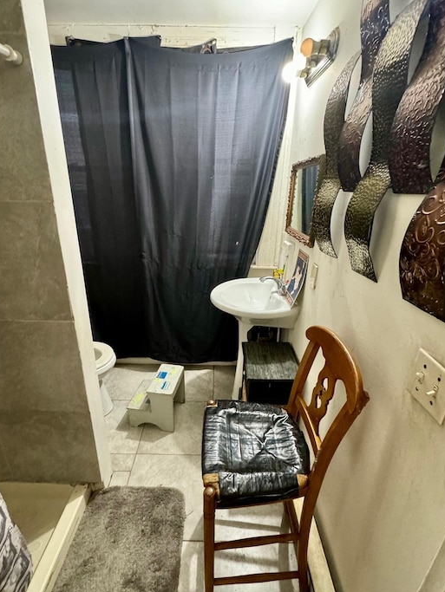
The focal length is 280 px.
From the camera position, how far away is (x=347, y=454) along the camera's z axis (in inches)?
38.6

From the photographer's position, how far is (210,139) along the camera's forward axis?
186 cm

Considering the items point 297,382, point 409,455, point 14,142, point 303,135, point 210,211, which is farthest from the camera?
point 210,211

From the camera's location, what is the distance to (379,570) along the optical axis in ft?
2.52

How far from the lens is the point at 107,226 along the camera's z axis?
2009 millimetres

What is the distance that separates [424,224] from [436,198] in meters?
0.05

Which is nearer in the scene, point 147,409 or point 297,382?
point 297,382

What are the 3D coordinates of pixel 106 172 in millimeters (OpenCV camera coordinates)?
(-803, -850, 1899)

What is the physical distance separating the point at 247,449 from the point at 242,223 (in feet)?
4.78

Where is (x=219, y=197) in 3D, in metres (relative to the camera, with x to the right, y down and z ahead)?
(-0.02, -0.69, 1.95)

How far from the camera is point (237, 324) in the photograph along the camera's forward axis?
7.29 feet

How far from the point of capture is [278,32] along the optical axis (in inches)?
70.3

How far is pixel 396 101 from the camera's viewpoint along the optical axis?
727 millimetres

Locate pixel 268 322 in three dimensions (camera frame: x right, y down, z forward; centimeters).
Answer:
(28, 17, 176)

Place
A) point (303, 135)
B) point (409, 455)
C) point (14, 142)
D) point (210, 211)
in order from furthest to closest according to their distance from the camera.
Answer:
point (210, 211) > point (303, 135) > point (14, 142) > point (409, 455)

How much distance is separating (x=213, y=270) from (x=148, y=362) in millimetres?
999

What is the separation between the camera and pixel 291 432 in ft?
3.56

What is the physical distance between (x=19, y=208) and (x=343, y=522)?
59.9 inches

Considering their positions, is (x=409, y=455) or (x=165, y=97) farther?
(x=165, y=97)

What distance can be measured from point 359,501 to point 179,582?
77 centimetres

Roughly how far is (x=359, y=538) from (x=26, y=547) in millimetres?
1111

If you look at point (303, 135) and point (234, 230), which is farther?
point (234, 230)

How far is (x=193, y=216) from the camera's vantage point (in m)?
1.98
